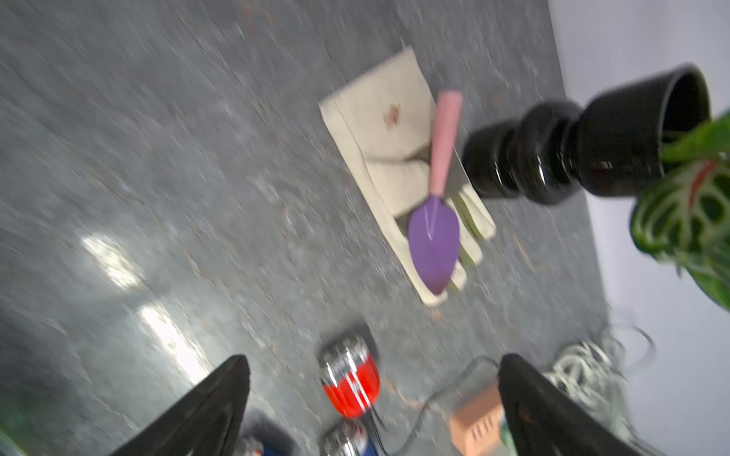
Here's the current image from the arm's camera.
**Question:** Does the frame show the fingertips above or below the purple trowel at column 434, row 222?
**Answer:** Below

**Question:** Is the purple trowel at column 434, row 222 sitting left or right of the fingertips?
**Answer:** Right

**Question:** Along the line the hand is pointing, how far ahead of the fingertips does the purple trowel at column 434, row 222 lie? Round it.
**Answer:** About 21 centimeters

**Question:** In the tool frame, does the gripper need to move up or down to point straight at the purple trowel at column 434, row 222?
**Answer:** Down

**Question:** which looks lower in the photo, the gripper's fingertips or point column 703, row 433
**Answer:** Point column 703, row 433

